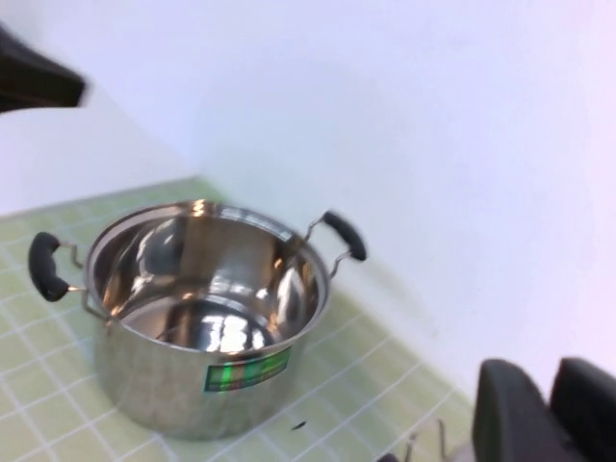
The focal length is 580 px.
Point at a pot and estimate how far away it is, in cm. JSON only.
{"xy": [206, 294], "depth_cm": 66.9}
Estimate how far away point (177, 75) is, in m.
0.897
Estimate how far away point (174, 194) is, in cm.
87.9
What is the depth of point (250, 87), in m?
0.783
